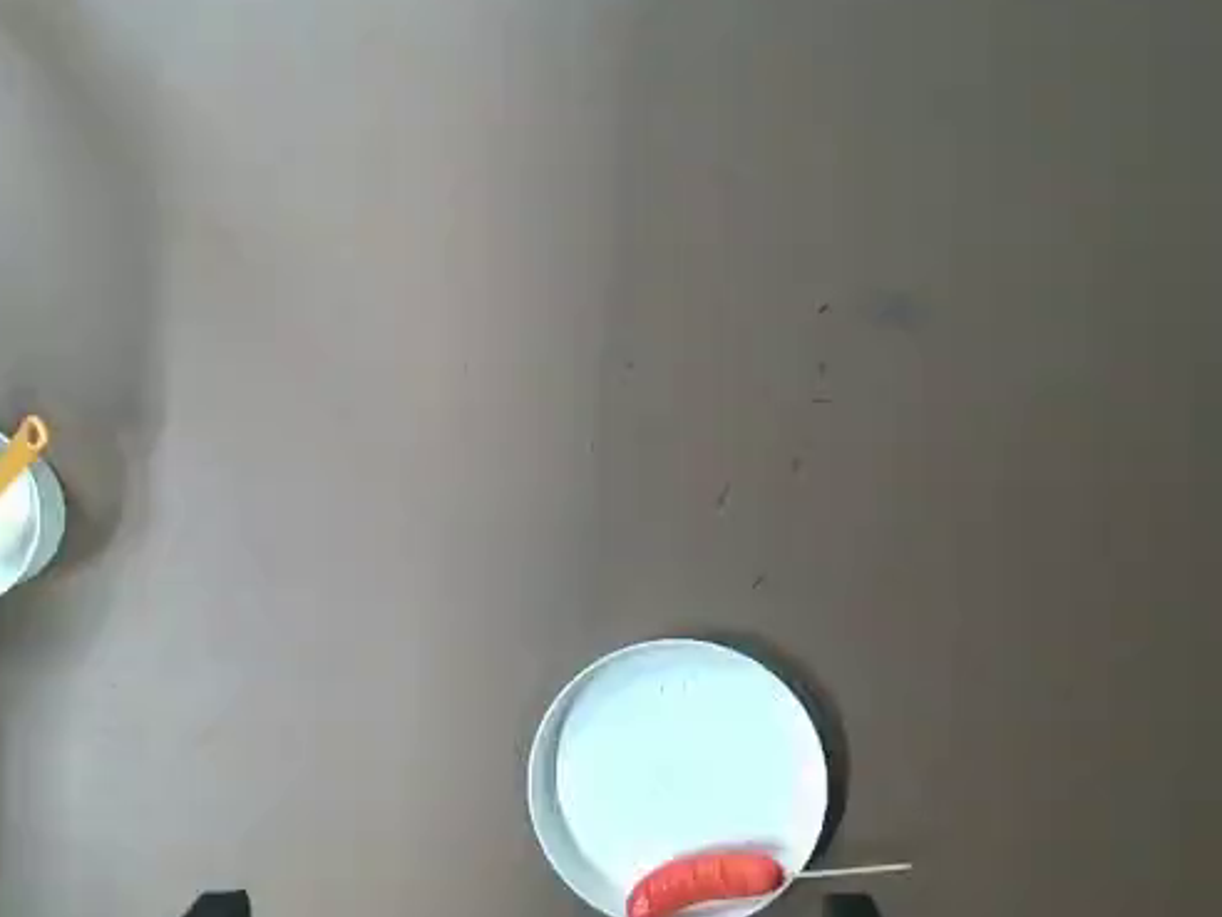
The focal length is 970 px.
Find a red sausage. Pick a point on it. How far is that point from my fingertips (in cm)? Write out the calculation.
Where the fingertips would meet: at (544, 903), depth ≈ 15.6 cm
Red sausage: at (684, 883), depth ≈ 58.7 cm
Forward = object depth - fingertip depth = 58.7 - 15.6 = 43.1 cm
Right of the fingertips ≈ 6.2 cm
Down from the fingertips ≈ 14.0 cm
Distance = sqrt(forward^2 + right^2 + down^2) = sqrt(43.1^2 + 6.2^2 + 14.0^2) = 45.7 cm
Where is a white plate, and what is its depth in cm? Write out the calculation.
Pixel: (674, 749)
Opposite edges: (530, 814), (816, 730)
Apparent span = sqrt((816 - 530)^2 + (814 - 730)^2) = 298 px
Physical span ≈ 18.6 cm
Distance = focal length * physical span / apparent span = 970 * 18.6 / 298 = 60.5 cm
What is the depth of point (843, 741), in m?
0.60
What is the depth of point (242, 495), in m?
0.62
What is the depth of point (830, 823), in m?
0.60
